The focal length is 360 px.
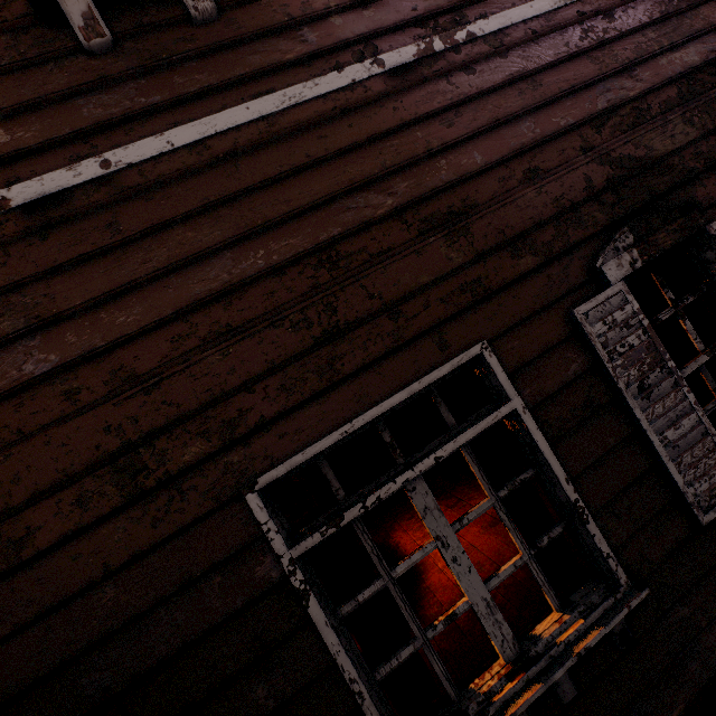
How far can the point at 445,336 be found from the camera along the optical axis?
1.91 m

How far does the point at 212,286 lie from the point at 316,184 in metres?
0.77

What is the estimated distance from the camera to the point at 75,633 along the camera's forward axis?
4.73 ft

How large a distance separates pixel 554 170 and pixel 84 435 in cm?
288

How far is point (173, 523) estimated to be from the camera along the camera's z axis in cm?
155

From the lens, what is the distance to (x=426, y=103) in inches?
82.0

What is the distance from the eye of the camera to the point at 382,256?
75.4 inches

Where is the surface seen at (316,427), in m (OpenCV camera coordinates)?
(-0.20, 0.34, 1.72)

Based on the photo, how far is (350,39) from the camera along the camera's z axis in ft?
6.72

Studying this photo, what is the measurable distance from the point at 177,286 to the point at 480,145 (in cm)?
187

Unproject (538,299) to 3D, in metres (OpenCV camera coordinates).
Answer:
(1.02, -0.33, 2.03)

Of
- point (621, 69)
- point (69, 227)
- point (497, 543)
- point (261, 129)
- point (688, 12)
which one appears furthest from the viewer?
point (497, 543)

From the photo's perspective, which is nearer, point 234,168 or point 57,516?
point 57,516

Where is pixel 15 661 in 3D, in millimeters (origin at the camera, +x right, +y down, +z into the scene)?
(-1339, 1186, 1398)

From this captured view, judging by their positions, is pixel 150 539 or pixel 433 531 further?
pixel 433 531

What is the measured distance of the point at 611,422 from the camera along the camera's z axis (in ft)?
6.58

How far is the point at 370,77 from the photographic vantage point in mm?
2047

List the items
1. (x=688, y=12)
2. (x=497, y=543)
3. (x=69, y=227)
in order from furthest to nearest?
(x=497, y=543), (x=688, y=12), (x=69, y=227)

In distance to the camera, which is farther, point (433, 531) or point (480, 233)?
point (480, 233)

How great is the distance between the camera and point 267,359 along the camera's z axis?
5.63 feet

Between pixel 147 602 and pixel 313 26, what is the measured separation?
302 cm

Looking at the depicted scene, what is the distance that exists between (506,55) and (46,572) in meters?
3.63

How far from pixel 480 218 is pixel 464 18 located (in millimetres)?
1337
